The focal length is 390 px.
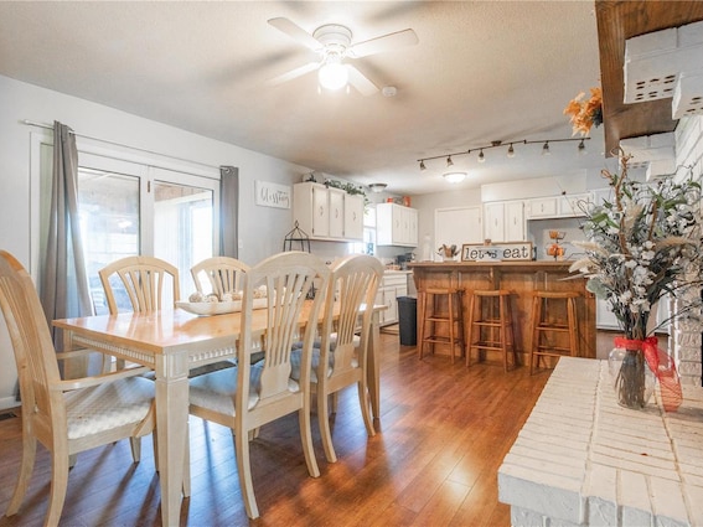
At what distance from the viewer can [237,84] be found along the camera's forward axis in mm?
3007

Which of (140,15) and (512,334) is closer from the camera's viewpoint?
(140,15)

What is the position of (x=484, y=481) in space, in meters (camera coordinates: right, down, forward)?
(0.63, 1.04, 1.91)

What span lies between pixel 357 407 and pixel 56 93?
11.2ft

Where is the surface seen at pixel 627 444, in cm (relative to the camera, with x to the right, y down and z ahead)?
(83, 55, 123)

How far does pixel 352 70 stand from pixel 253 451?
233 centimetres

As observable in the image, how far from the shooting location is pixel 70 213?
3.01m

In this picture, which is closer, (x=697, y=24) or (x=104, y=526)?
(x=697, y=24)

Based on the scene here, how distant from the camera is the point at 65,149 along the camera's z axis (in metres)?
3.01

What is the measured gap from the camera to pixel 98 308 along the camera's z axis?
330 centimetres

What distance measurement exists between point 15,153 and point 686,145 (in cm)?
406

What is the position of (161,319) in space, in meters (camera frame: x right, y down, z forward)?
(-1.03, 0.30, 2.09)

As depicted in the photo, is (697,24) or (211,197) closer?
(697,24)

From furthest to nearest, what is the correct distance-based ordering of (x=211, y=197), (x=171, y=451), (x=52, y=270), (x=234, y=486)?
(x=211, y=197) → (x=52, y=270) → (x=234, y=486) → (x=171, y=451)

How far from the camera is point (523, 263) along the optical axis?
394 cm

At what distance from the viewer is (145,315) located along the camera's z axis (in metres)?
2.25

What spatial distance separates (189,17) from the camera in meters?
2.17

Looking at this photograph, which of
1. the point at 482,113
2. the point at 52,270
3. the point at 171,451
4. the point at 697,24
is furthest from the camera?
the point at 482,113

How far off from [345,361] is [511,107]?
2.74 meters

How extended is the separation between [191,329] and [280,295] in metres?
0.44

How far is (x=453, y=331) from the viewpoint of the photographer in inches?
167

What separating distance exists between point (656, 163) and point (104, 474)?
10.2 feet

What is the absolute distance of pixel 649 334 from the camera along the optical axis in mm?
1528
